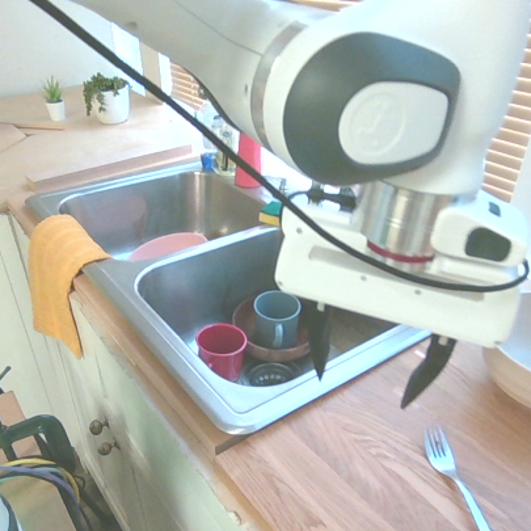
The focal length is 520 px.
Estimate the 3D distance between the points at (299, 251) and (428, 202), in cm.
11.6
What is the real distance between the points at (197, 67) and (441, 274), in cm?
24.0
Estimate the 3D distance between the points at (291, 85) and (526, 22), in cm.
14.8
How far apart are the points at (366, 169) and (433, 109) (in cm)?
4.9
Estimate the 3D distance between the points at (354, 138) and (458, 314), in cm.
18.9
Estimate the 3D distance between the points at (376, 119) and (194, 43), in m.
0.149
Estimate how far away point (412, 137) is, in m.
0.300
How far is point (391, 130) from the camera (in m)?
0.295
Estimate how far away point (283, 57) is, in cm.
29.0
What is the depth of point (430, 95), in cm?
28.8
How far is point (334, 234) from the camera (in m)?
0.415
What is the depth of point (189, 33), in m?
0.350
